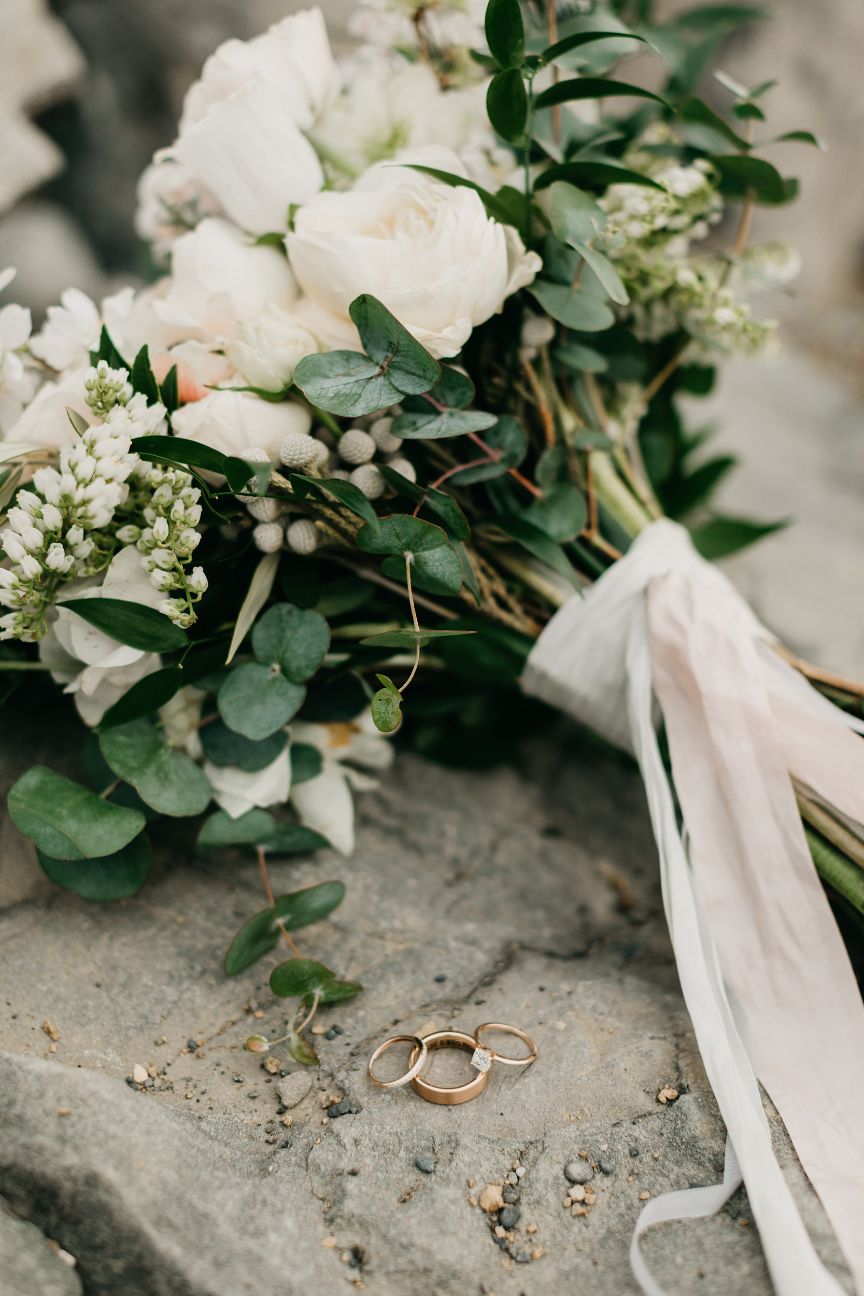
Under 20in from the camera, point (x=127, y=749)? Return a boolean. True
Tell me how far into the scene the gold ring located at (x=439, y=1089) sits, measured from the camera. Around 25.6cm.
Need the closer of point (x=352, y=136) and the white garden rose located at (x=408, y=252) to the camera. The white garden rose located at (x=408, y=252).
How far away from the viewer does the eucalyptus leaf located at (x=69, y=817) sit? Around 27.4cm.
